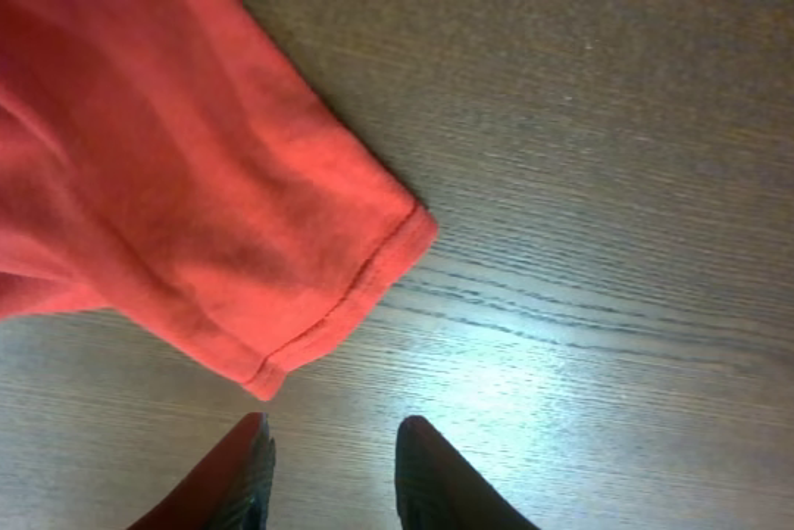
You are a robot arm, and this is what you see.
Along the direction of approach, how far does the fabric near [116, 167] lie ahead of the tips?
about 10.0 centimetres

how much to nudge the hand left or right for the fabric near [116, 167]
left: 7.9 centimetres

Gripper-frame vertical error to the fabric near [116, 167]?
up: 3.1 centimetres

